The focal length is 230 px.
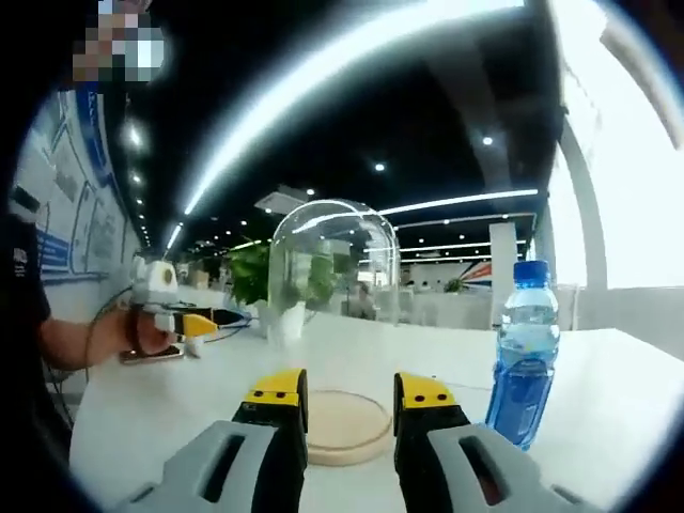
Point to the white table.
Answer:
(609, 395)

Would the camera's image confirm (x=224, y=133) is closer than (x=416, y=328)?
No

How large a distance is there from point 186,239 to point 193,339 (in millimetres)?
6075

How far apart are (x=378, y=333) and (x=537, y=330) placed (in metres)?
0.776

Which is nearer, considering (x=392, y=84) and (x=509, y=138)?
(x=392, y=84)

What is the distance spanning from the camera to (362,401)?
0.924 ft

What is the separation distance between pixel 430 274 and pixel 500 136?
11.191 feet

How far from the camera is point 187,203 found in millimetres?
3887

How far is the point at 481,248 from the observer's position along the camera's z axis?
4.641m

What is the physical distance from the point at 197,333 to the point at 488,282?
5275 mm

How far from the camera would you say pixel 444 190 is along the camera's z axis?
3.583 metres

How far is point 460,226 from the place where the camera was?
4801 mm

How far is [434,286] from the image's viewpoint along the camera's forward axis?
4834 mm

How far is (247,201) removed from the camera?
14.020 ft

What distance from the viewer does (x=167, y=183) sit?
121.95 inches

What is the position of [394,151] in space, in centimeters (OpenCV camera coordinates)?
(59.9, -154.8, 281.1)

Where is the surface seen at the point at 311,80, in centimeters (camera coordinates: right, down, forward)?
(-38.9, -178.6, 165.0)

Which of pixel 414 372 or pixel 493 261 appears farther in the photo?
pixel 493 261
